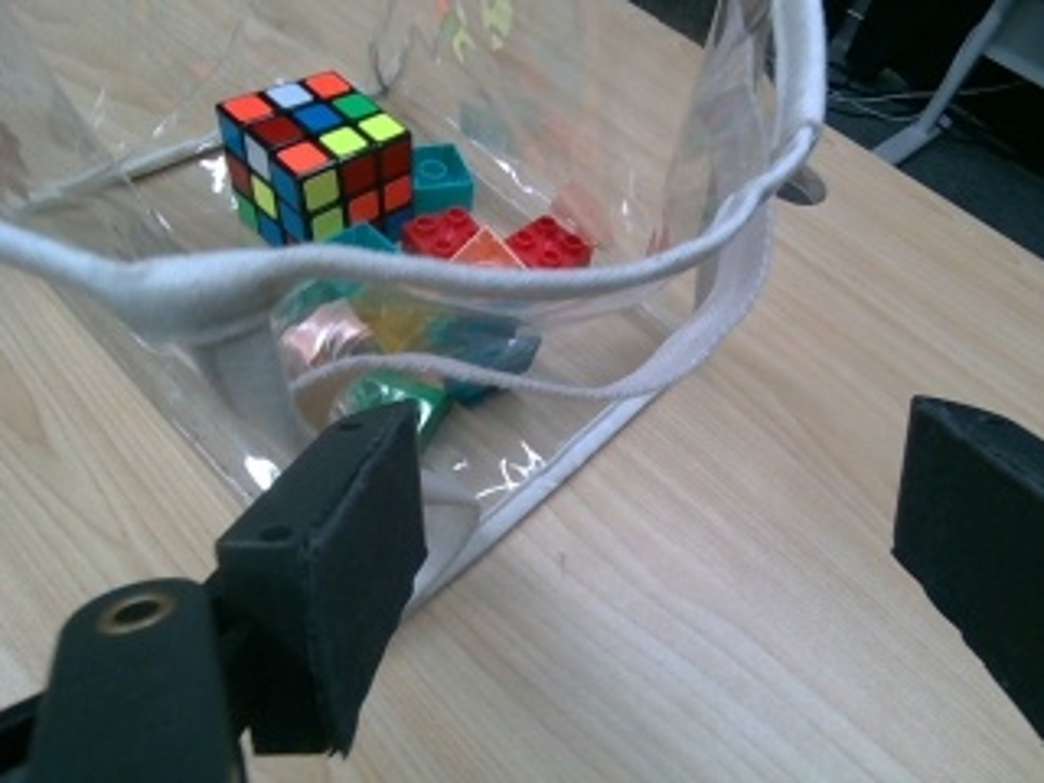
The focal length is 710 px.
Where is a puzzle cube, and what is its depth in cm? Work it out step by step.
Location: (318, 151)
Edges: (228, 171), (409, 145)
Apparent size = sqrt((409 - 228)^2 + (171 - 145)^2) = 183 px
Real size: about 7.8 cm
Distance from the camera = focal length * real size / apparent size = 710 * 7.8 / 183 = 30.3 cm
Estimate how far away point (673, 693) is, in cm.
24.1
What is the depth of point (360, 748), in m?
0.211
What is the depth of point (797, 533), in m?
0.290
